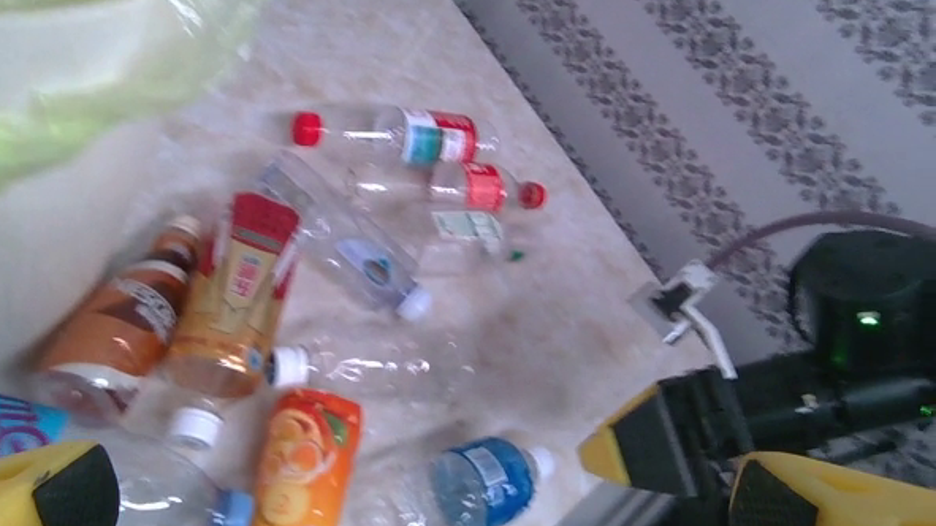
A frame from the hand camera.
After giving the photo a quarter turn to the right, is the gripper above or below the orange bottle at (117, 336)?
below
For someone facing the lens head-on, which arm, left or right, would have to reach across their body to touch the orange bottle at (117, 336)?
left
